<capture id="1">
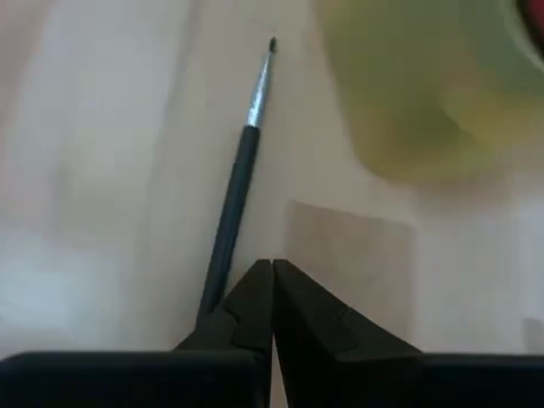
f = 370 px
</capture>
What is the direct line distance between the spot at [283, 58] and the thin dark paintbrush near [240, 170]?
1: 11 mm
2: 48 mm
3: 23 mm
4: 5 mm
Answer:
2: 48 mm
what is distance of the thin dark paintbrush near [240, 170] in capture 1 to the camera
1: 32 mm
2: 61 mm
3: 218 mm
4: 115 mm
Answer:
4: 115 mm
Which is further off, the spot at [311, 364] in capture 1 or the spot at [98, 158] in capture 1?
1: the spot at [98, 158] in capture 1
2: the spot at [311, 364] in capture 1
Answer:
1: the spot at [98, 158] in capture 1
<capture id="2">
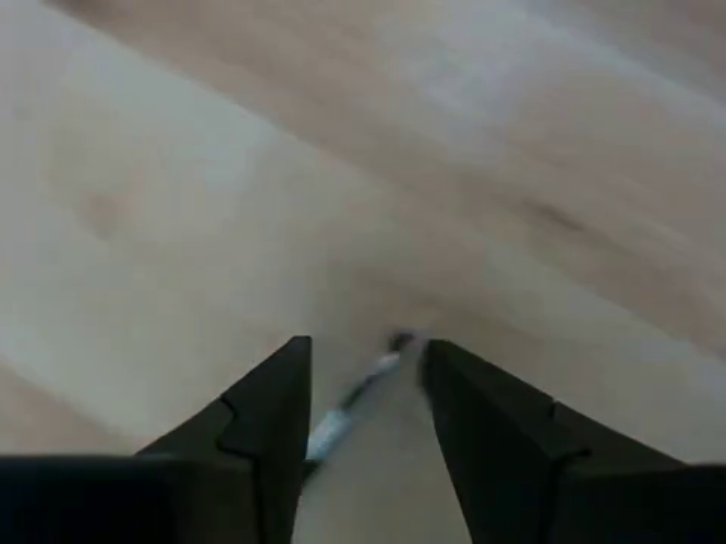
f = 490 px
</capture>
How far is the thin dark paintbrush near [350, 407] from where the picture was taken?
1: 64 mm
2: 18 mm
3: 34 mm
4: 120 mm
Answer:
4: 120 mm
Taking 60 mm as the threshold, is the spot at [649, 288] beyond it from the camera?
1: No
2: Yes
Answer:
2: Yes
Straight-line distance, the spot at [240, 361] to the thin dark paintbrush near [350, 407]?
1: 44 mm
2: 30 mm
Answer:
2: 30 mm
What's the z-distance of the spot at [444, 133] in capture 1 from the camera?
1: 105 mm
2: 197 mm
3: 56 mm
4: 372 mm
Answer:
1: 105 mm
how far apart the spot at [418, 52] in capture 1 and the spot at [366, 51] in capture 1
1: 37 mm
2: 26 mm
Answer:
2: 26 mm
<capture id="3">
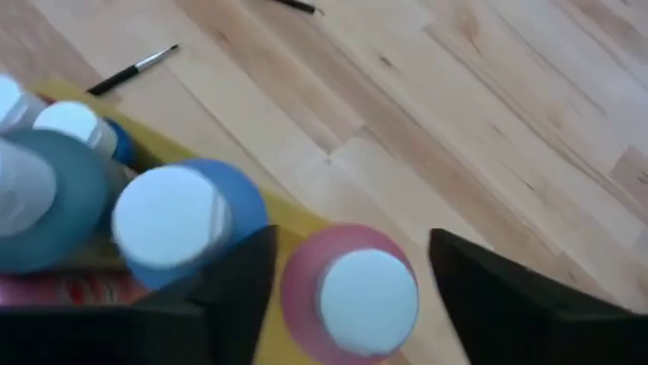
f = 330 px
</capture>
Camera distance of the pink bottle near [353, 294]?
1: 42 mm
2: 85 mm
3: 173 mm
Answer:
2: 85 mm
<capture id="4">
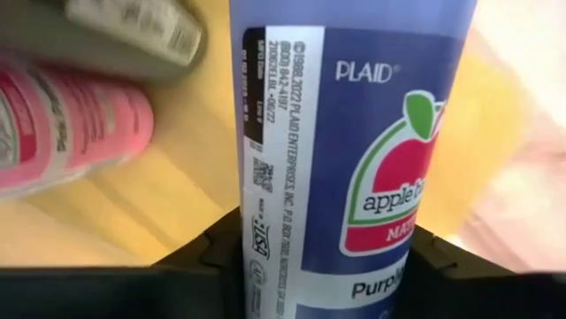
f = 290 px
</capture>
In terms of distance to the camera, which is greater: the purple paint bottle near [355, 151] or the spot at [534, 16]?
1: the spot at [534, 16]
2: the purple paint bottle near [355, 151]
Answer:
1: the spot at [534, 16]
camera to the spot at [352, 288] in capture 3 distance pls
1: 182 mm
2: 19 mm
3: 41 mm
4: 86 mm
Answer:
4: 86 mm
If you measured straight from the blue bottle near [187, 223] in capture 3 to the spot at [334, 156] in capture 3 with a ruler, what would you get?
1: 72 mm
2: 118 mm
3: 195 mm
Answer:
3: 195 mm
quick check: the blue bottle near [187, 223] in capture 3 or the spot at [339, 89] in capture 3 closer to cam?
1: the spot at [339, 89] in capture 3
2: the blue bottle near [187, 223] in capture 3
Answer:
2: the blue bottle near [187, 223] in capture 3
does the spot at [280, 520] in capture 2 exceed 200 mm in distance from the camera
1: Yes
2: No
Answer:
2: No
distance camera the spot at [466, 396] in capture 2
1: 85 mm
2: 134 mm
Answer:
1: 85 mm
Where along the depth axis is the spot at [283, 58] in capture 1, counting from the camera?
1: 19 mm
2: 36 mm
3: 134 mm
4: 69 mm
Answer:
3: 134 mm
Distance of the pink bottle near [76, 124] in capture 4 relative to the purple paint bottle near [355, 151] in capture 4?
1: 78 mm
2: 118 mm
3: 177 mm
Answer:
2: 118 mm
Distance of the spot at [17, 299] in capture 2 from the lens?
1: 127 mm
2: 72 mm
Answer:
1: 127 mm
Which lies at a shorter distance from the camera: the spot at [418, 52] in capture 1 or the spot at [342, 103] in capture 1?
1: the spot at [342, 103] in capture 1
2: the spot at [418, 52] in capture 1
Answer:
2: the spot at [418, 52] in capture 1
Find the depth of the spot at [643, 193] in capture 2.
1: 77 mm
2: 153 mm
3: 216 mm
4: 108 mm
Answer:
4: 108 mm
